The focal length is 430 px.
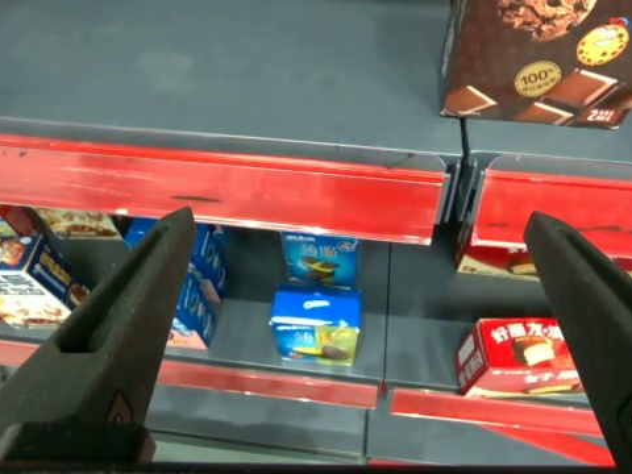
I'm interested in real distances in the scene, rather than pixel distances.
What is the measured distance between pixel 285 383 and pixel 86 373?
485 millimetres

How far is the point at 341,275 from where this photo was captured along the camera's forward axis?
54.6cm

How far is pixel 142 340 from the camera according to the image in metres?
0.090

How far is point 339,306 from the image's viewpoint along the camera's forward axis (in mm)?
452

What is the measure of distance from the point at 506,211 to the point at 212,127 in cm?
14.9

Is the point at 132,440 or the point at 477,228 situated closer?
the point at 132,440

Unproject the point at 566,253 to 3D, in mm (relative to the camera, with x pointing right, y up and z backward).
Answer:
(61, -4, -102)

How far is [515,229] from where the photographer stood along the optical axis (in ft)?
0.688

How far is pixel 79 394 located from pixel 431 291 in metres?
0.551

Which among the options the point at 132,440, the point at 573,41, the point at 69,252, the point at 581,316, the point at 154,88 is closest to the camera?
the point at 132,440

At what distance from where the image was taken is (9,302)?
1.642 ft

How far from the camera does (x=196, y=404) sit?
2.369 feet

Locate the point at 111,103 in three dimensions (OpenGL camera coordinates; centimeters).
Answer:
(-10.7, 7.0, -22.9)

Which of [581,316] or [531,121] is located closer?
[581,316]

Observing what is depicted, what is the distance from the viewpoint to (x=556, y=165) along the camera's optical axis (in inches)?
7.65

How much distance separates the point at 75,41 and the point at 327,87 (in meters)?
0.156

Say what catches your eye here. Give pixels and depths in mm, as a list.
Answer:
- chocolate box (558, 59): 177 mm
- red box (520, 356): 437 mm

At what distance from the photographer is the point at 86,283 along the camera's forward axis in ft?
1.915
